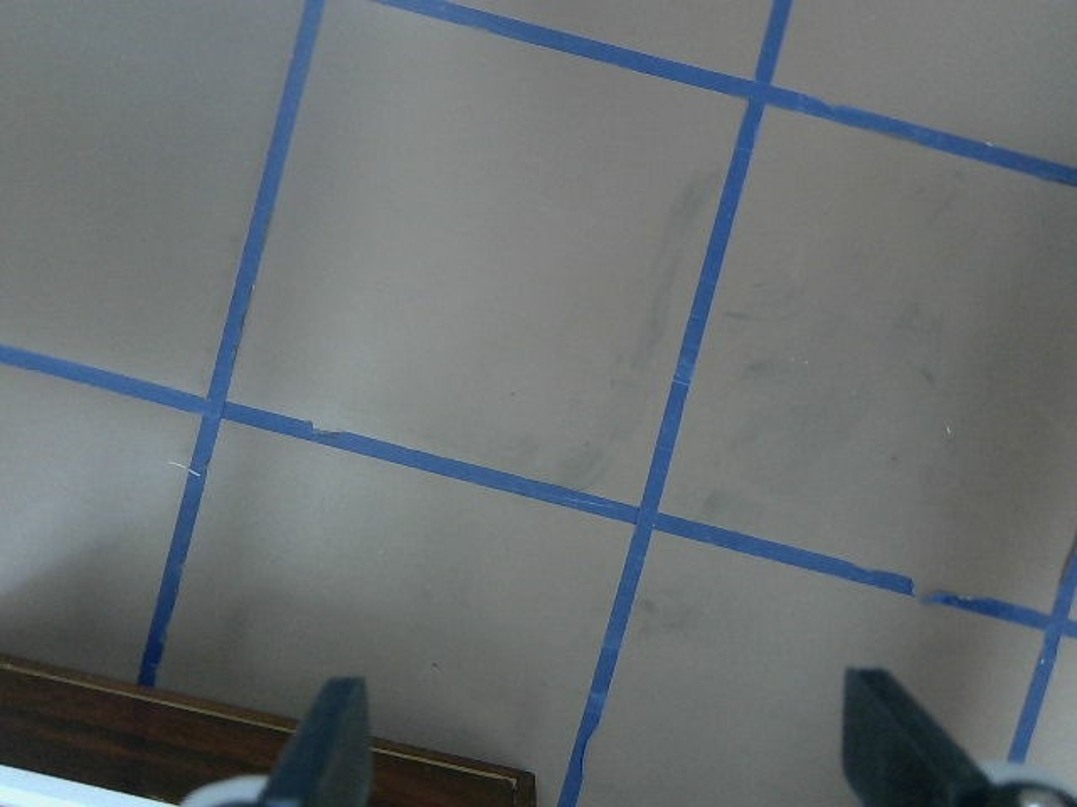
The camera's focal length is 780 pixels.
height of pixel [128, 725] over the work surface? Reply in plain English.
Its height is 1.7 inches.

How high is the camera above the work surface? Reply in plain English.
It's 16.9 inches up.

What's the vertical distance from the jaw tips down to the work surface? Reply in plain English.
I'd estimate 10.7 inches.

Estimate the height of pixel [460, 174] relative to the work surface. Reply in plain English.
It's 0.0 inches up.

